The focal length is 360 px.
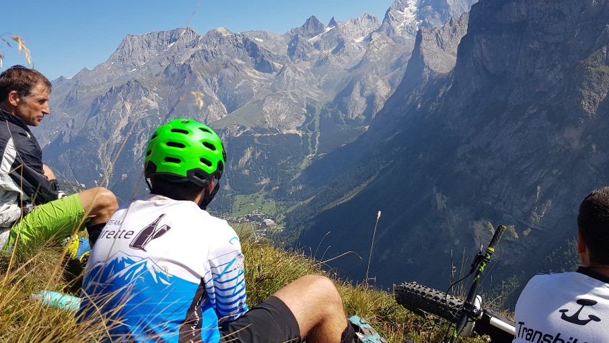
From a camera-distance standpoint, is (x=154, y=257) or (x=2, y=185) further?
(x=2, y=185)

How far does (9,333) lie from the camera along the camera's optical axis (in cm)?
287

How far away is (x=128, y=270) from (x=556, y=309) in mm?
3506

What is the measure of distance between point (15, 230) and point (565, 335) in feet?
21.5

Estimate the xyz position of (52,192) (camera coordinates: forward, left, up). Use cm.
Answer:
(571, 387, -32)

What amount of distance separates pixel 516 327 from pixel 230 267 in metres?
2.79

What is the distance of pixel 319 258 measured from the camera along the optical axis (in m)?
8.21

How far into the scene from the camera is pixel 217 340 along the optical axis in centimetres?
307

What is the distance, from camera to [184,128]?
3.97 meters

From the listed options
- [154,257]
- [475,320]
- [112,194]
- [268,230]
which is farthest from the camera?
[268,230]

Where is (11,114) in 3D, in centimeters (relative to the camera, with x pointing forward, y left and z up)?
(539, 426, 82)

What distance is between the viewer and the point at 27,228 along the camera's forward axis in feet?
17.3

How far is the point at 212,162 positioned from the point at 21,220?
3.01 metres

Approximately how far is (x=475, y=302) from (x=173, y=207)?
13.1 feet

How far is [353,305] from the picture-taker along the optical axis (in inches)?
234

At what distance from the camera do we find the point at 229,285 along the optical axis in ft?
10.5

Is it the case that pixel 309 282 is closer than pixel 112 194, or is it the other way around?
pixel 309 282

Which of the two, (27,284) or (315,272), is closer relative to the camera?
(27,284)

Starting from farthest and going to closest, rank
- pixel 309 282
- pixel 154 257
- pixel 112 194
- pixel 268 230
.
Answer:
pixel 268 230
pixel 112 194
pixel 309 282
pixel 154 257

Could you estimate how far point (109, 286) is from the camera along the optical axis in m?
2.81

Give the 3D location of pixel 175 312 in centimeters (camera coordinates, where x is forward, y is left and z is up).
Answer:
(280, 97, -107)

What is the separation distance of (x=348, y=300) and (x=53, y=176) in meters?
5.71

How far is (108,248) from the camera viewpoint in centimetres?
300
